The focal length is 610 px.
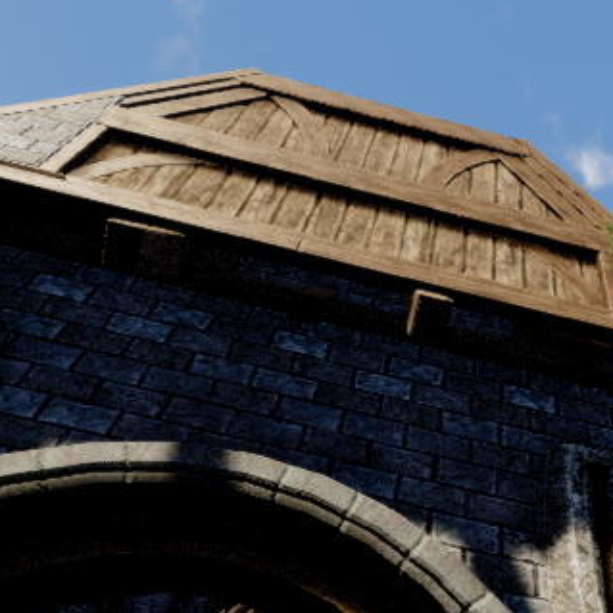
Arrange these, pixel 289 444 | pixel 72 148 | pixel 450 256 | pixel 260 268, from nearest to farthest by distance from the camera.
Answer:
1. pixel 289 444
2. pixel 260 268
3. pixel 450 256
4. pixel 72 148

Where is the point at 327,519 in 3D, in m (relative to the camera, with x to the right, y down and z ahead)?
(0.09, 0.95, 2.63)

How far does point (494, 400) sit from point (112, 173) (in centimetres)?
347

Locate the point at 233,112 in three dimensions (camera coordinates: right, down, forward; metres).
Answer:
(-0.64, -1.79, 6.53)

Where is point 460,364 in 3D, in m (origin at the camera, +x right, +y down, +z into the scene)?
(1.00, 0.38, 3.87)

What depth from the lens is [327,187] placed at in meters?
5.50

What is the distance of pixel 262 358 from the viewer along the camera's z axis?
373cm

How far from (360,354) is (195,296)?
1.12 meters

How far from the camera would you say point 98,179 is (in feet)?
17.1

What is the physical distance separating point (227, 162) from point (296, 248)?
269cm

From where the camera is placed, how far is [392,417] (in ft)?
11.3

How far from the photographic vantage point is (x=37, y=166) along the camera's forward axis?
5.05 meters

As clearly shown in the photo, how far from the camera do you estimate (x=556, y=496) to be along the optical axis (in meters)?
3.00

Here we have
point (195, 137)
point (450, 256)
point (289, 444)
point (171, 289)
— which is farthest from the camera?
point (195, 137)

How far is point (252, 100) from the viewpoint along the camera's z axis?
6762 millimetres

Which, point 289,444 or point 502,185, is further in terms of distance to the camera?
point 502,185

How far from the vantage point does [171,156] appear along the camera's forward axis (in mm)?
5642

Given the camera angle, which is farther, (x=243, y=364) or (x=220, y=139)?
(x=220, y=139)

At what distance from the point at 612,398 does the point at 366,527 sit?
2.14m

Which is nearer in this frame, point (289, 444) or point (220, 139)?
point (289, 444)

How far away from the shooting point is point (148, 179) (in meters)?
5.31

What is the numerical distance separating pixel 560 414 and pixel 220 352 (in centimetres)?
210

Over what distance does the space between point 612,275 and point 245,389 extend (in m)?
3.26
